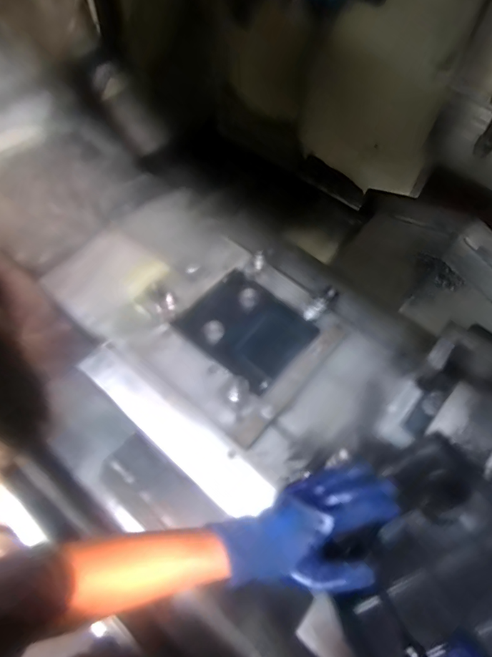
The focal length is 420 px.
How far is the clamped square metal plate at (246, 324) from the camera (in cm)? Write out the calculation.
Opposite edges: (203, 294), (289, 364)
Actual size ~ 23.4 cm
Size in the image = sqrt((289 - 203)**2 + (364 - 294)**2) = 111 px
Depth = focal length * actual size / size in the image = 420 * 23.4 / 111 = 88.5 cm
